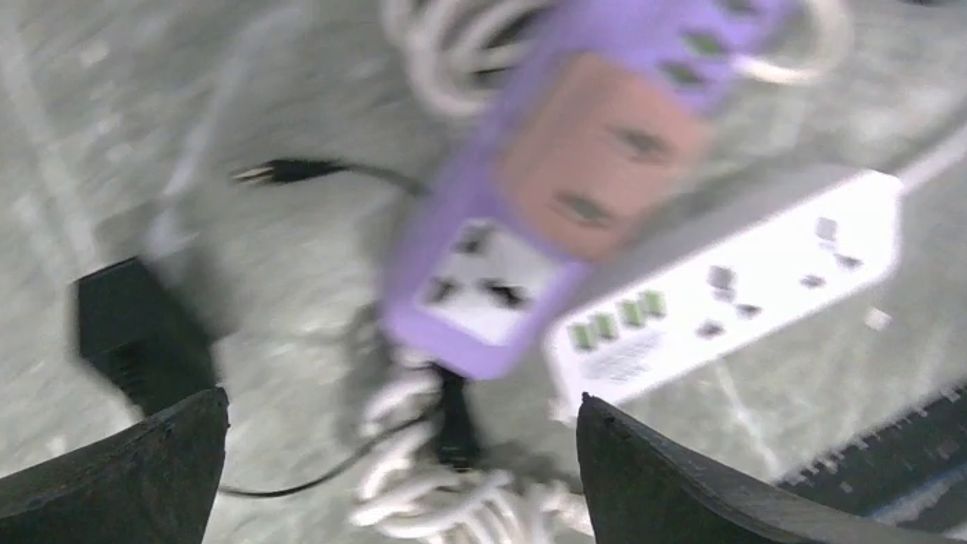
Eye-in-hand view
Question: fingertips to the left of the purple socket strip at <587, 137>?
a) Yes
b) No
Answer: a) Yes

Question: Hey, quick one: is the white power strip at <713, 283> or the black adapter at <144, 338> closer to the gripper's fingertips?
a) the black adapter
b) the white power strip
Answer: a) the black adapter

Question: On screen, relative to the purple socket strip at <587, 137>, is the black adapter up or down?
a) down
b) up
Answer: a) down

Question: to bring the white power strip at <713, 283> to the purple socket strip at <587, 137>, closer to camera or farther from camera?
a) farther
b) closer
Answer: b) closer

